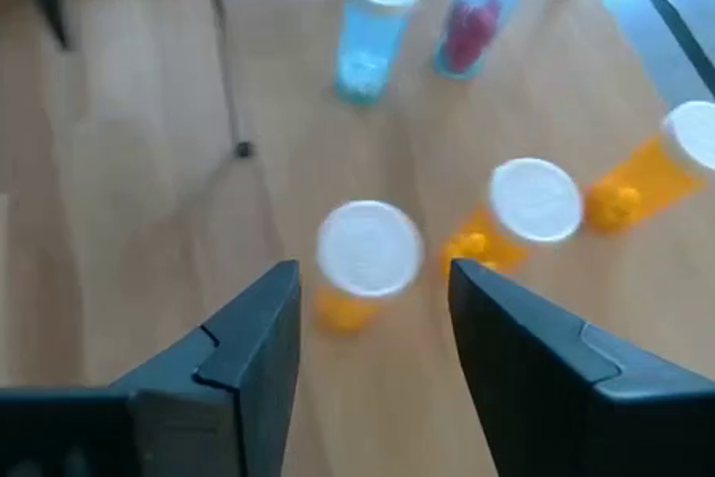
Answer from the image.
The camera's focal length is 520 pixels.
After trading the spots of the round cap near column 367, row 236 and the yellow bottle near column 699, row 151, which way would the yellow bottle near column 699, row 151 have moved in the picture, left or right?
left
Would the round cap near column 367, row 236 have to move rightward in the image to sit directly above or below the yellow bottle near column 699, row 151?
yes
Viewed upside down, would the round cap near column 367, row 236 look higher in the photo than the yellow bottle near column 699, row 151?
yes
